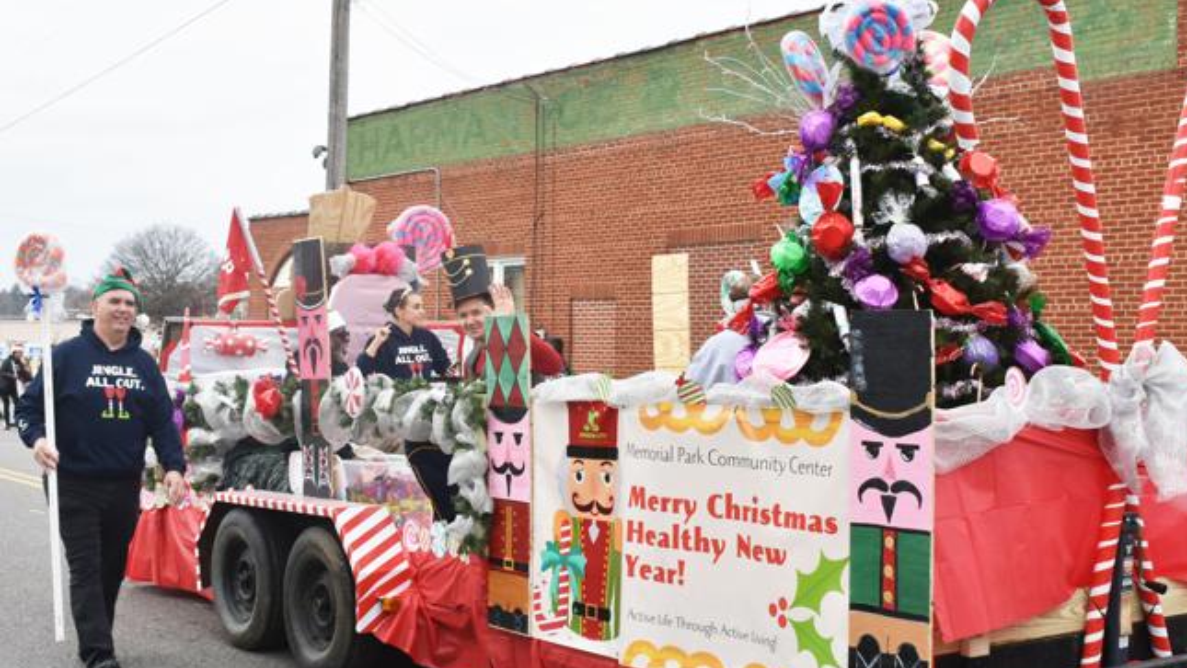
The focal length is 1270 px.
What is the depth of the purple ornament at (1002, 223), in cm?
518.8
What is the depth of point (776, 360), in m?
4.988
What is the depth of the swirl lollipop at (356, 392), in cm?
644.9
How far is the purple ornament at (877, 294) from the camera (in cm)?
491.0
